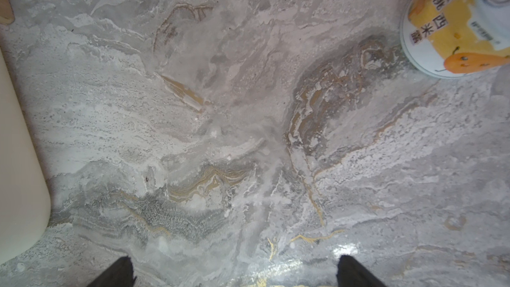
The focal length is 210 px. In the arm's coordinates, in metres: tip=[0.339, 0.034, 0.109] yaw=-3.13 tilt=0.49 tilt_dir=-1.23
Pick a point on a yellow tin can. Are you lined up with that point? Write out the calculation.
Yellow tin can: at (467, 21)
Spot straight below the gripper: (251, 208)
Gap right in the picture ≈ 0.121 m
Gap up in the picture ≈ 0.117 m
Picture right, in the arm's axes = (cos(yaw), sin(yaw)) = (cos(-3.13), sin(-3.13)) = (-1.000, -0.012)
Picture up, in the arm's axes = (-sin(yaw), cos(yaw)) = (0.012, -1.000)
Move = gap right * picture right + gap up * picture up = 0.121 * (-1.000, -0.012) + 0.117 * (0.012, -1.000) = (-0.120, -0.118) m
New position = tip + move = (0.339, 0.034) + (-0.120, -0.118) = (0.219, -0.084) m
Length of the move = sqrt((-0.120)^2 + (-0.118)^2) = 0.168 m
Lined up (within 0.02 m)? 0.168 >= 0.02, so no
